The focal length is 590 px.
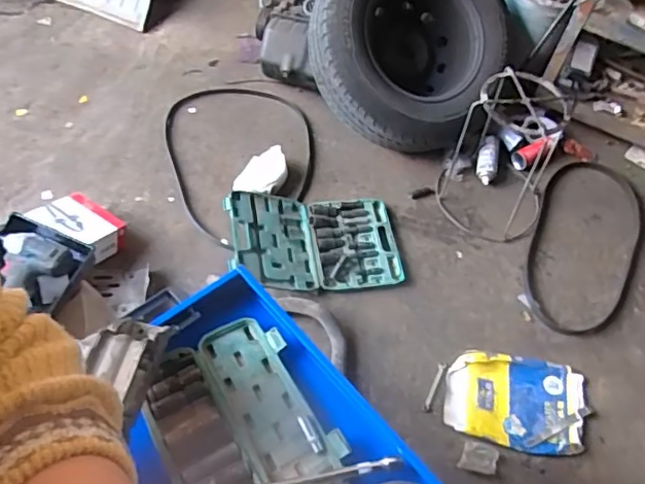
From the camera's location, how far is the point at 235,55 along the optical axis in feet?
7.208

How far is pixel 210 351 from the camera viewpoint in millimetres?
872

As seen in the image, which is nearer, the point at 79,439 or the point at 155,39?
the point at 79,439

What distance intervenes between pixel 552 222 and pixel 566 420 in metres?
0.639

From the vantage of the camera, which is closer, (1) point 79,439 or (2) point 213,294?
(1) point 79,439

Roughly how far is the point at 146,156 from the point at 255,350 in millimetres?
1230

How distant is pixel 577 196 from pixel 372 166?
682mm

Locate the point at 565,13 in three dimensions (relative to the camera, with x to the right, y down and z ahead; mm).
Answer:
(779, -732, 1915)

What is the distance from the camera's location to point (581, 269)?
175.7 cm

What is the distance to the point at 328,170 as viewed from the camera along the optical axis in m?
1.943

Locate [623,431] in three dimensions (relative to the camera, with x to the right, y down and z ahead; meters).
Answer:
(0.750, 0.472, 1.487)

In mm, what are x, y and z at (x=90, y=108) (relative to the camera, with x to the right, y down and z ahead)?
(-828, -474, 2082)

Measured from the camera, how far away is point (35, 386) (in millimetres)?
300

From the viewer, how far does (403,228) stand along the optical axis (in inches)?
72.24

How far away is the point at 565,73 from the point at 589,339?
95.6 centimetres

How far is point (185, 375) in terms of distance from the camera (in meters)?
0.831

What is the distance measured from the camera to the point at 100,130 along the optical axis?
2.006 metres

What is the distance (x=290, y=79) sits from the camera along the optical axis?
2034 millimetres

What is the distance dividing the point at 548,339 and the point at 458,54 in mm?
997

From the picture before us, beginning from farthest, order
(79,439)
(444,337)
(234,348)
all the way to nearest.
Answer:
(444,337) → (234,348) → (79,439)

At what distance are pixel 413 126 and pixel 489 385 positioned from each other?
82.2cm

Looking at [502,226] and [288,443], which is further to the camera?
[502,226]

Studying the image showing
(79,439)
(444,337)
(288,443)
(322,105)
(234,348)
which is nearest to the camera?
(79,439)
